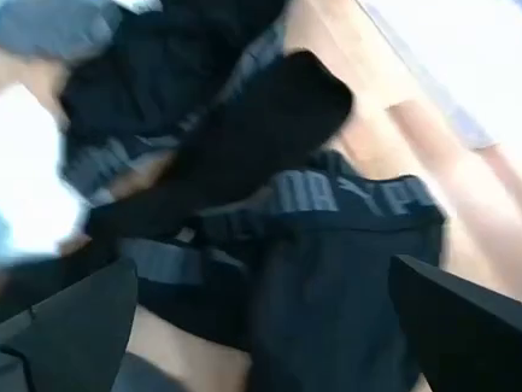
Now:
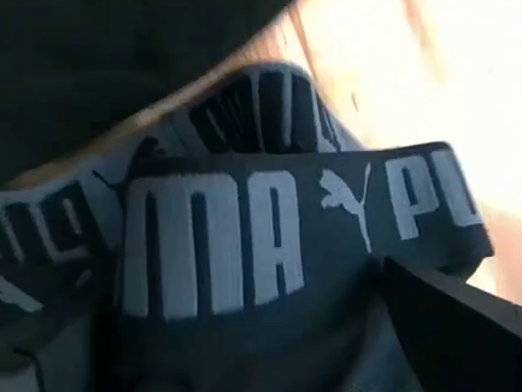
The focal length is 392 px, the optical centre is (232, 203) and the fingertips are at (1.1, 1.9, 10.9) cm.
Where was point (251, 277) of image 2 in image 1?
[312, 202]
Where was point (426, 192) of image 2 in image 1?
[405, 195]
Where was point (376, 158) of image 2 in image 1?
[375, 182]
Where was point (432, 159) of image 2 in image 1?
[406, 183]
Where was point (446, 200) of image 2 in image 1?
[416, 197]
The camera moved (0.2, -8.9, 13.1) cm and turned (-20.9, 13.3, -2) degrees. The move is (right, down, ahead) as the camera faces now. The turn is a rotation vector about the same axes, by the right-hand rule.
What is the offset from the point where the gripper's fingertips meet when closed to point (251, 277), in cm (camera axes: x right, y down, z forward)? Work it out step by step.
Match in image 1: (312, 202)
Lens distortion: small
With the camera's turn undone = (312, 202) rotated by (20.9, -13.3, 2) degrees = (224, 55)
Shift in y = 55 - 277 = -222 px
Pixels from centre = 55 - 203 = -148 px
Depth = (focal length · move down - pixels from centre · move ahead) / shift = (392 · (-8.9) - (-148) · 13.1) / (-222) = (-3488.8 - (-1938.8)) / (-222) = -1550 / (-222) = 7.0 cm
Right of the camera = (x - centre x) · depth / focal length = (251 - 232) · 7.0 / 392 = 0.3 cm
Down from the camera = (y - centre y) · depth / focal length = (277 - 203) · 7.0 / 392 = 1.3 cm
From the fingertips = (right, down, depth) - fingertips = (0.3, 1.3, 7.0) - (1.1, 1.9, 10.9) = (-0.8, -0.6, -3.9) cm
Between the fingers? no
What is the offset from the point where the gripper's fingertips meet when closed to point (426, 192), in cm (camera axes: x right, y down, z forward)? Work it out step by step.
Match in image 1: (405, 195)
Lens distortion: small
With the camera's turn undone = (405, 195) rotated by (20.9, -13.3, 2) degrees = (315, 54)
Shift in y = 54 - 192 = -138 px
Pixels from centre = 54 - 203 = -149 px
Depth = (focal length · move down - pixels from centre · move ahead) / shift = (392 · (-8.9) - (-149) · 13.1) / (-138) = (-3488.8 - (-1951.9)) / (-138) = -1536.9 / (-138) = 11.1 cm
Right of the camera = (x - centre x) · depth / focal length = (426 - 232) · 11.1 / 392 = 5.5 cm
Down from the camera = (y - centre y) · depth / focal length = (192 - 203) · 11.1 / 392 = -0.3 cm
From the fingertips = (right, down, depth) - fingertips = (5.5, -0.3, 11.1) - (1.1, 1.9, 10.9) = (4.4, -2.2, 0.2) cm
Between the fingers? no
